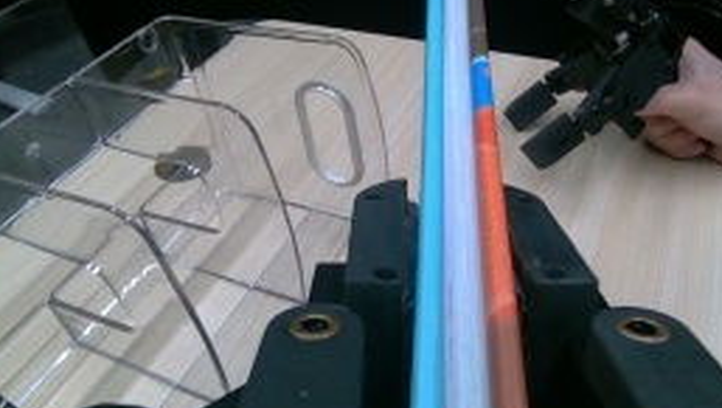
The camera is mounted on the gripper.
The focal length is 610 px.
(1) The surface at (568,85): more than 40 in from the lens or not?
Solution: no
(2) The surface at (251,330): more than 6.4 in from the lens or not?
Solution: yes
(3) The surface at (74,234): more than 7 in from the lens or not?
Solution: yes
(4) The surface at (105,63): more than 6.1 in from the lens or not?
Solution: yes
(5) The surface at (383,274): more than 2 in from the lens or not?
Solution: yes
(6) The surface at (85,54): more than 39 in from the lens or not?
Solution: yes
